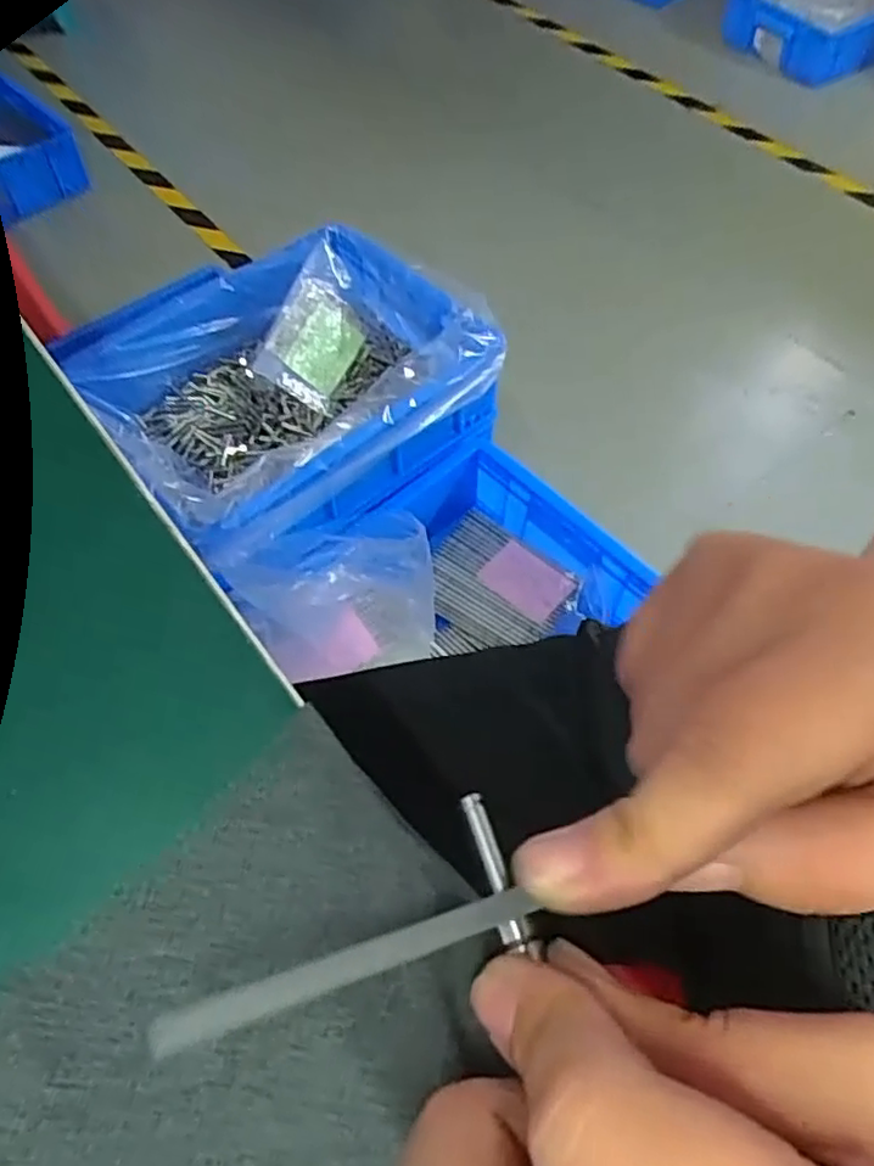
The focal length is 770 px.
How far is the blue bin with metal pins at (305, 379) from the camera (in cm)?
85.3
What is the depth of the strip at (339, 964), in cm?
12.4
